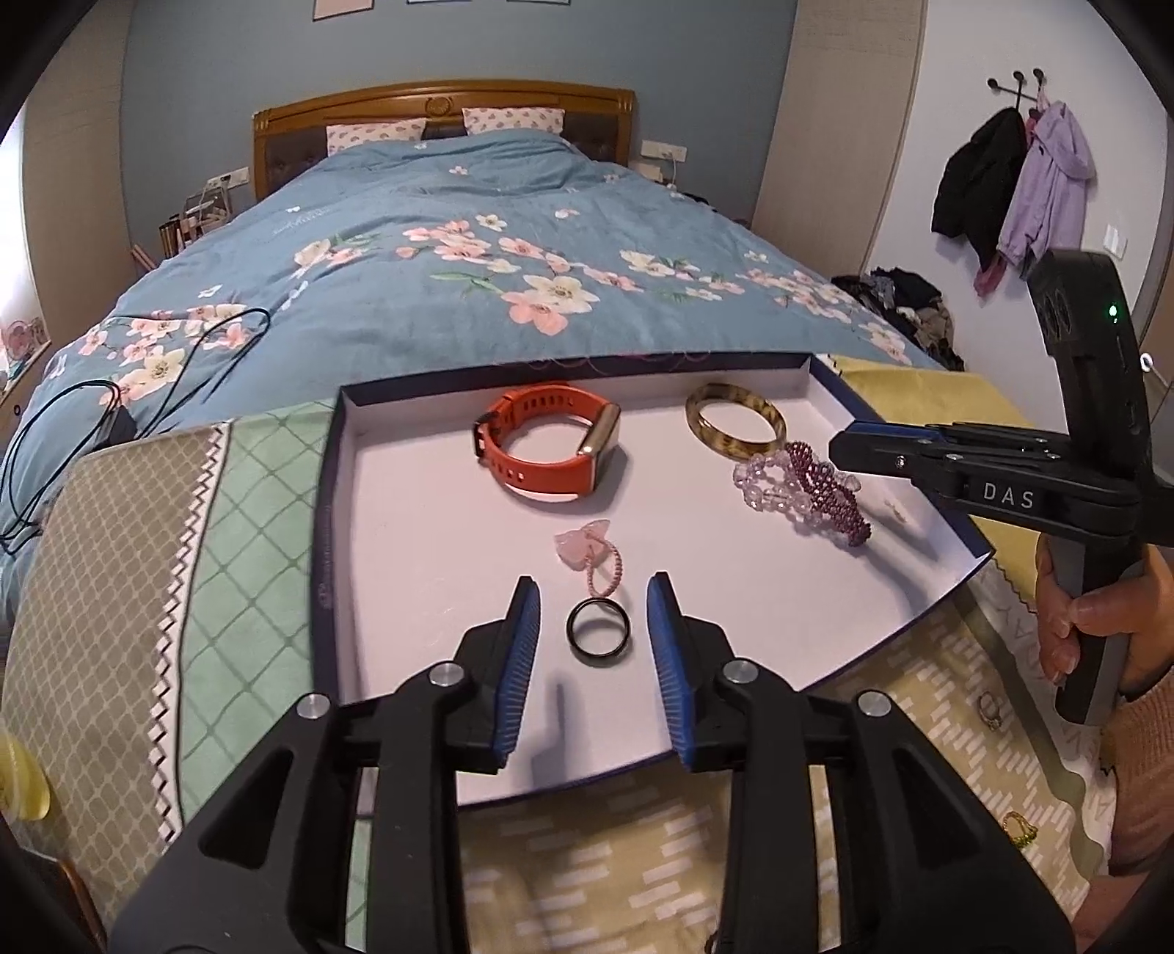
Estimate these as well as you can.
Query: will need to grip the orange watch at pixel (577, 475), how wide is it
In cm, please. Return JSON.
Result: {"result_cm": 6.5}
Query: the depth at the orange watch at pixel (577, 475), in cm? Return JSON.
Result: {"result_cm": 18.9}
